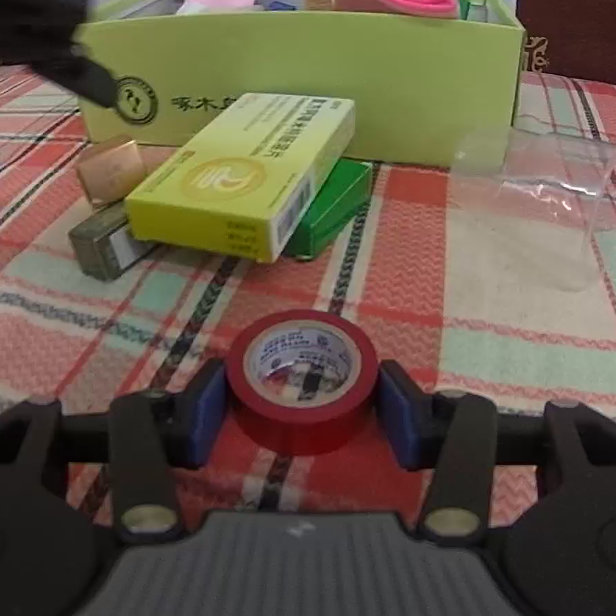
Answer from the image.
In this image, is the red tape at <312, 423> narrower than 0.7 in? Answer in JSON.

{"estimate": false}

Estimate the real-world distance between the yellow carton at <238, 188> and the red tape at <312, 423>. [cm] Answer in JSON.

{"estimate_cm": 11.1}

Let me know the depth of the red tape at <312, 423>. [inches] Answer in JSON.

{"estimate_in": 4.7}

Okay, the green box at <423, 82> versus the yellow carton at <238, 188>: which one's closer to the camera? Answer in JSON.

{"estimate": "yellow carton"}

